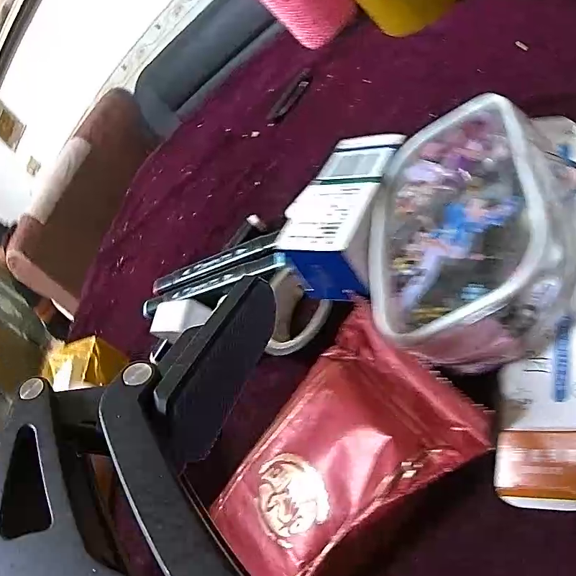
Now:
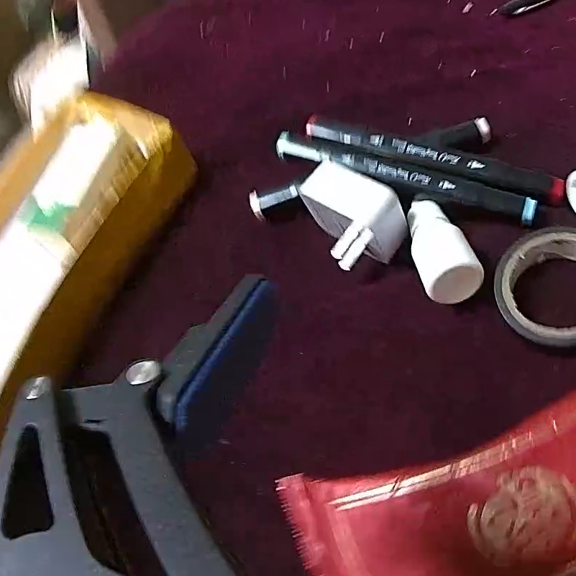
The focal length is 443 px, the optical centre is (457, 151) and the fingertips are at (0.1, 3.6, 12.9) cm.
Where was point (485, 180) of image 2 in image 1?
[247, 258]
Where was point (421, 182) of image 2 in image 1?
[214, 284]
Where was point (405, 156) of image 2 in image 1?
[201, 272]
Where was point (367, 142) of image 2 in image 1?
[182, 276]
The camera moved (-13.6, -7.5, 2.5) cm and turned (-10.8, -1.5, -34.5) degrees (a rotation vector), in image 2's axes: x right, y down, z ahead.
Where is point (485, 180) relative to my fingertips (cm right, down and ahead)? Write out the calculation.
Match in image 1: (247, 258)
Lens distortion: too large to triangulate
Depth by eye ~ 22.0 cm
Right of the camera = (x - centre x) * depth / focal length = (485 - 457) * 22.0 / 443 = 1.4 cm
Down from the camera = (y - centre y) * depth / focal length = (180 - 151) * 22.0 / 443 = 1.4 cm
Offset = (right, down, depth) - fingertips = (1.4, 1.4, 22.0) - (0.1, 3.6, 12.9) = (1.3, -2.2, 9.1) cm
Between the fingers? no
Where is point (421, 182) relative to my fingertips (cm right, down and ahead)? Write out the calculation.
Match in image 1: (214, 284)
Lens distortion: too large to triangulate
Depth by eye ~ 21.7 cm
Right of the camera = (x - centre x) * depth / focal length = (421 - 457) * 21.7 / 443 = -1.8 cm
Down from the camera = (y - centre y) * depth / focal length = (182 - 151) * 21.7 / 443 = 1.5 cm
Offset = (right, down, depth) - fingertips = (-1.8, 1.5, 21.7) - (0.1, 3.6, 12.9) = (-1.9, -2.1, 8.8) cm
Between the fingers? no
